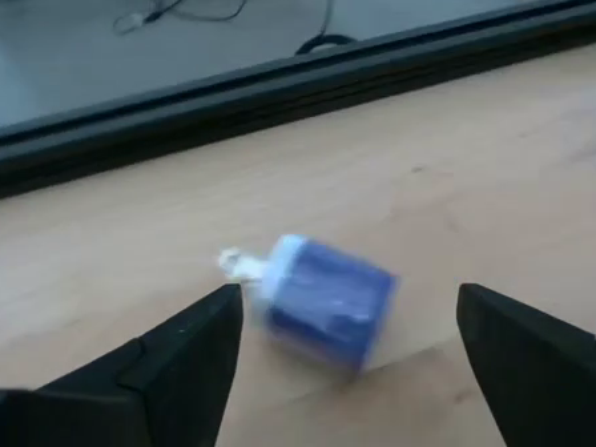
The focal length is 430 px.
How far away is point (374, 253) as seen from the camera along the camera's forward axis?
15.2cm

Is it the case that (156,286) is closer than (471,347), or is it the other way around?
(471,347)

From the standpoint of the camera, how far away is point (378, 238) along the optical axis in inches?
6.10

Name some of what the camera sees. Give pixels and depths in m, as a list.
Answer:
- blue block (326, 302): 0.110 m

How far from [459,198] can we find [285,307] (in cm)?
9.0

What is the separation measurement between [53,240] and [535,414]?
6.30 inches

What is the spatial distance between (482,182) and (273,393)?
4.40 inches

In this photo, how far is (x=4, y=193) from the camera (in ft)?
0.571

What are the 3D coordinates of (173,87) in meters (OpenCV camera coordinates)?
(-0.052, -0.057, 0.181)

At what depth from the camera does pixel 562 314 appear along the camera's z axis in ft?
0.445

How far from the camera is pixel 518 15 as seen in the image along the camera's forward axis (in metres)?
0.207

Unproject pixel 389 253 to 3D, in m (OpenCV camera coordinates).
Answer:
(0.032, 0.011, 0.151)

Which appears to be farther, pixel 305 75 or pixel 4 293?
pixel 305 75

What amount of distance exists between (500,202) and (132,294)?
13.8 cm

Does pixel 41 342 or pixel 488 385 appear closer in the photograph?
pixel 488 385

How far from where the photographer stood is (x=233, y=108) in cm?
18.1

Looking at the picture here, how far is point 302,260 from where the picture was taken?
0.375ft

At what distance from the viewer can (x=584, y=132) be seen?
7.17 inches
